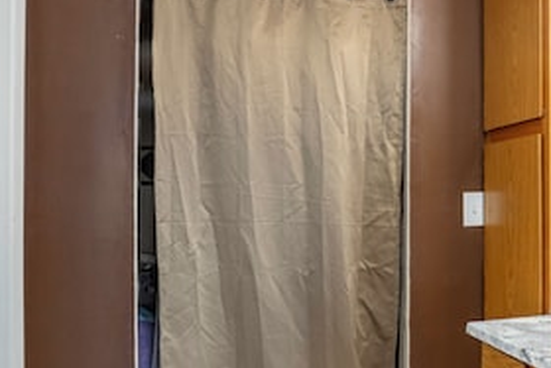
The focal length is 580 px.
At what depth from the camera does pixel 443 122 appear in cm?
218

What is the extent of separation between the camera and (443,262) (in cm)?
217

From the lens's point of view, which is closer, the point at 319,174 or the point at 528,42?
the point at 528,42

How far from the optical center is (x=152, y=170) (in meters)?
2.37

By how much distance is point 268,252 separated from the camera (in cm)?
218

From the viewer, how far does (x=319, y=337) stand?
7.18 ft

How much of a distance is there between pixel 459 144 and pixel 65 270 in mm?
1451

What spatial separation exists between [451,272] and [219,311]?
0.88 m

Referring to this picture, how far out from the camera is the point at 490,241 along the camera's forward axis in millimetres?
2106

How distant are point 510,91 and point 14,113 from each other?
1593mm

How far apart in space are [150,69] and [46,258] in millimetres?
778

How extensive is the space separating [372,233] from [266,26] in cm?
87

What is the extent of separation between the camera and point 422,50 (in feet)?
7.16

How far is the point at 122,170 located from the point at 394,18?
3.71ft

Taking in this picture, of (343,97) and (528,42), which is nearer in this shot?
(528,42)

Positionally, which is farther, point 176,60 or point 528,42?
point 176,60

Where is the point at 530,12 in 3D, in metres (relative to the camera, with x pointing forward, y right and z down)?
(1.81, 0.86, -0.58)

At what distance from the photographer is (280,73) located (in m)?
2.19

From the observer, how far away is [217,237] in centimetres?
218

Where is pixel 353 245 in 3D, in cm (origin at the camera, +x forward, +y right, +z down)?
(220, 31, 23)

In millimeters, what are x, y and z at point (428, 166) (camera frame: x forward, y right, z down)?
(2177, 600, -69)
